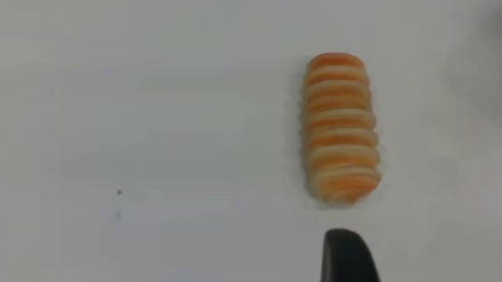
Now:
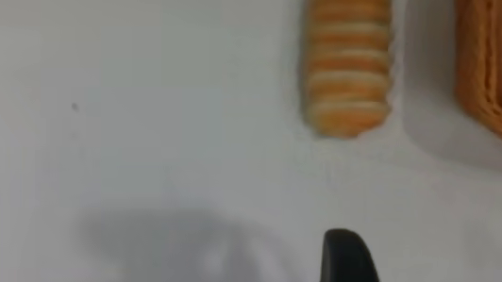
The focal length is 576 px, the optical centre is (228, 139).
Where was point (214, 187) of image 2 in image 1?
[236, 251]
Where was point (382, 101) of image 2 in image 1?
[373, 169]
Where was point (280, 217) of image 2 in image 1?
[296, 275]
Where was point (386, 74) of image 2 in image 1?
[373, 148]
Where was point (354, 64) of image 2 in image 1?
[345, 140]
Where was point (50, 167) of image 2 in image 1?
[96, 239]
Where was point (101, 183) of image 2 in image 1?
[139, 251]
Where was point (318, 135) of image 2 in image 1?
[321, 203]
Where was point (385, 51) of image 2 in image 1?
[370, 130]
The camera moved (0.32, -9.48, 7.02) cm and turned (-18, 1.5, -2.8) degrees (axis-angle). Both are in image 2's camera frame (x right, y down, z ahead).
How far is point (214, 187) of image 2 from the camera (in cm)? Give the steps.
Match in image 1: (236, 251)
Lens distortion: small
With the camera's turn undone = (236, 251) rotated by (18, -1.5, 2.8) degrees = (220, 68)
Shift in y = 68 − 187 = -119 px
Pixels from centre = 68 − 139 = -71 px
Depth = (focal length × move down − pixels from centre × move ahead) ÷ shift = (576 × (-9.48) − (-71) × 7.02) ÷ (-119) = (-5460.48 − (-498.42)) ÷ (-119) = -4962.06 ÷ (-119) = 41.7 cm
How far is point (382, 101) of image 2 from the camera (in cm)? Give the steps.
Match in image 1: (373, 169)
Lens distortion: small
With the camera's turn undone = (373, 169) rotated by (18, -1.5, 2.8) degrees = (364, -8)
Shift in y = -8 − 101 = -109 px
Pixels from centre = -8 − 139 = -147 px
Depth = (focal length × move down − pixels from centre × move ahead) ÷ shift = (576 × (-9.48) − (-147) × 7.02) ÷ (-109) = (-5460.48 − (-1031.94)) ÷ (-109) = -4428.54 ÷ (-109) = 40.6 cm
